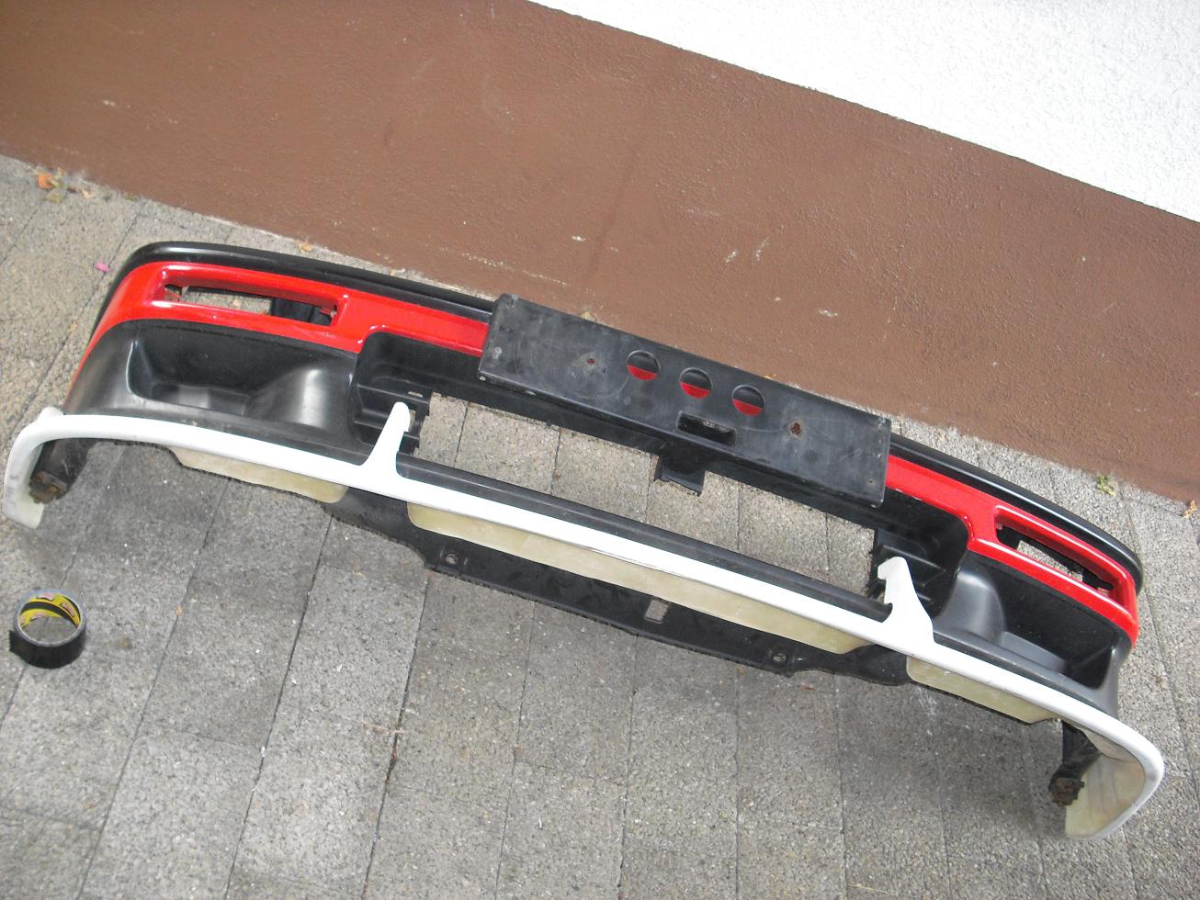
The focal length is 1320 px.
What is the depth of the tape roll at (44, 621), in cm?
168.1
